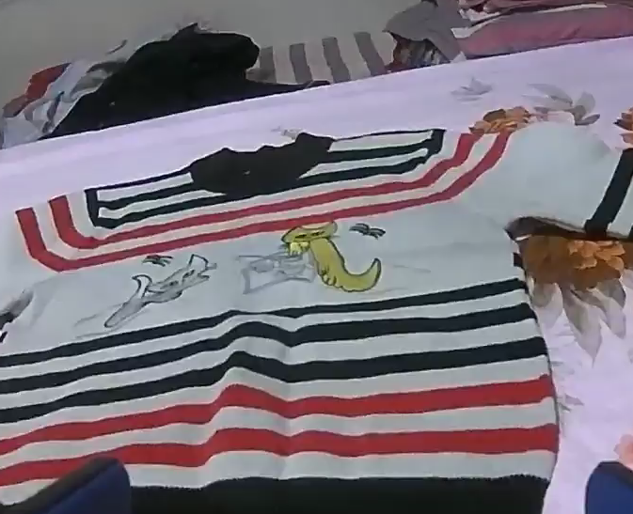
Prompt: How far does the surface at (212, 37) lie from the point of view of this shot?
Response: Roughly 180.2 cm

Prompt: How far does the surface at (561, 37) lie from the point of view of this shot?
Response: Roughly 125.8 cm

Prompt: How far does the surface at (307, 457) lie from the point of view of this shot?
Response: Roughly 39.9 cm

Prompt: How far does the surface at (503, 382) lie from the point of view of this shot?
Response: Roughly 41.8 cm

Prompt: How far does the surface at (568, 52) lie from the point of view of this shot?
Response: Roughly 88.6 cm

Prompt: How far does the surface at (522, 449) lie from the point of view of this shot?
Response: Roughly 37.3 cm

